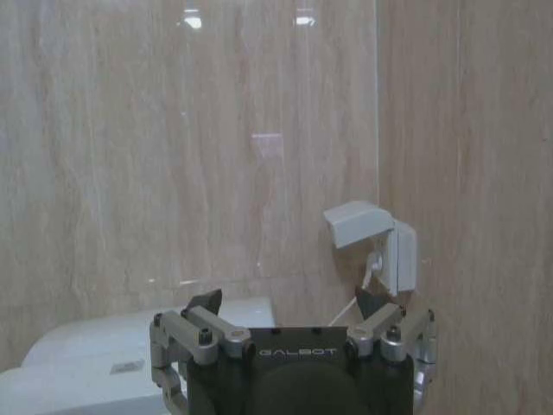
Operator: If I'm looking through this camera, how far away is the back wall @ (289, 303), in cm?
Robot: 61 centimetres
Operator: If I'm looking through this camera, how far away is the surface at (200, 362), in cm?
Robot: 12 centimetres
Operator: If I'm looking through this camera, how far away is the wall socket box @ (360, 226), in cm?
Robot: 51 centimetres
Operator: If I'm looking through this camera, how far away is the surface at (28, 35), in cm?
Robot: 55 centimetres
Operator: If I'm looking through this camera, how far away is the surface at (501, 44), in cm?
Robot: 33 centimetres
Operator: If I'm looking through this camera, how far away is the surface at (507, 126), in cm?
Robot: 33 centimetres
